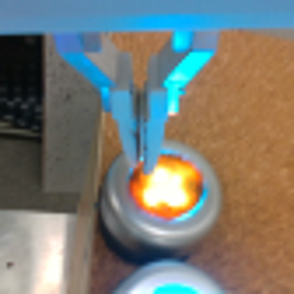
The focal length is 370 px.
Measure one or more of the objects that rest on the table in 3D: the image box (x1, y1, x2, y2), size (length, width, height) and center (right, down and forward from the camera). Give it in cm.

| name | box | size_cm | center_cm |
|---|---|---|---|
| round silver metal container | [102, 140, 220, 259] | [6.6, 5.8, 4.2] | [0.7, 3.5, 21.1] |

